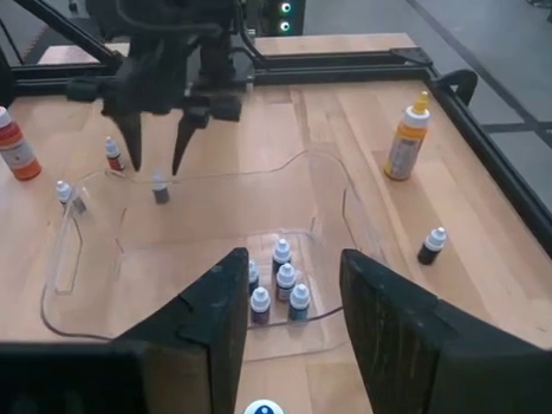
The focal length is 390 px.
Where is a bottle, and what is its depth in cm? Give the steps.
Pixel: (413, 125)
Opposite edges: (395, 178), (425, 91)
Span in pixels = √((425 − 395)² + (178 − 91)²) = 92 px
True span ≈ 11.5 cm
Depth = focal length × true span / span in pixels = 390 × 11.5 / 92 = 48.8 cm
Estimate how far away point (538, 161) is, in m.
1.945
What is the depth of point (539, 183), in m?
1.826
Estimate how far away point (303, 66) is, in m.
0.697
